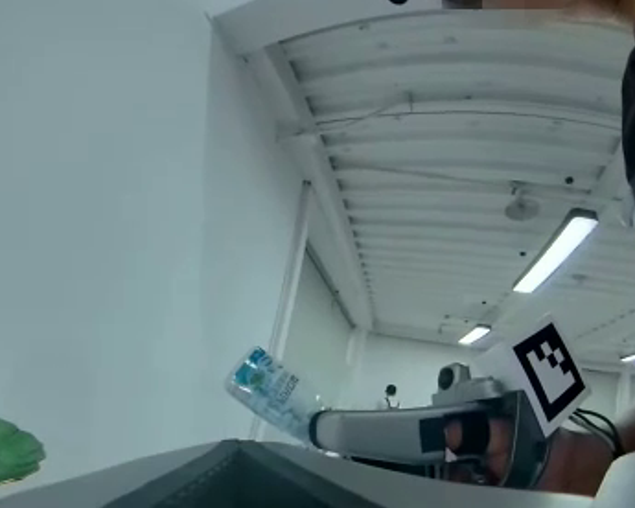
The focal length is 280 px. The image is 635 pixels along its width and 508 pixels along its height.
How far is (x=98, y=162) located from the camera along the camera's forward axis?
1.739ft

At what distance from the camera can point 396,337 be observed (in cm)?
529.9

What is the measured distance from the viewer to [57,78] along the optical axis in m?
0.412

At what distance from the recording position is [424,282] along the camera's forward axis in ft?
11.746

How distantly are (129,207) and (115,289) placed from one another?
226mm

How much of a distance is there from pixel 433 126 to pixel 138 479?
1.958 metres

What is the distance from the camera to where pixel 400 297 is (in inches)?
162.87

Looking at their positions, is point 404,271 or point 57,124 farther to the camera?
point 404,271

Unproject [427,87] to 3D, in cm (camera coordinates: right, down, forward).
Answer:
(62.2, -89.2, 145.3)

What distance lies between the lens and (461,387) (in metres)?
0.190

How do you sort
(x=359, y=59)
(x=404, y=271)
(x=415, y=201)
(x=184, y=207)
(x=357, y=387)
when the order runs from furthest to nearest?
(x=357, y=387) → (x=404, y=271) → (x=415, y=201) → (x=359, y=59) → (x=184, y=207)

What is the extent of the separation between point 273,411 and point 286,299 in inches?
57.74

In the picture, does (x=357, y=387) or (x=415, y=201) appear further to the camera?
(x=357, y=387)

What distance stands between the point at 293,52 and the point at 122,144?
3.724 ft

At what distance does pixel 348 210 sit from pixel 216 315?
1825 millimetres

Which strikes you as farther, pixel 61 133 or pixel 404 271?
pixel 404 271

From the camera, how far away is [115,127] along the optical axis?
0.573 meters

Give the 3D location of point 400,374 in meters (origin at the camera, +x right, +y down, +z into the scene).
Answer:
(1.602, 2.138, 4.905)

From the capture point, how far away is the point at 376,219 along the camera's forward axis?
103.81 inches

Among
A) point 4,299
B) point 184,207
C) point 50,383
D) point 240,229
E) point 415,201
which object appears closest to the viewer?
point 4,299

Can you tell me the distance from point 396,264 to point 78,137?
3.181 meters

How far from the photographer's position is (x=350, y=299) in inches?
152.86

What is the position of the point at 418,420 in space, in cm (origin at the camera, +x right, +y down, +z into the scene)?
(6.4, 9.3, 14.8)
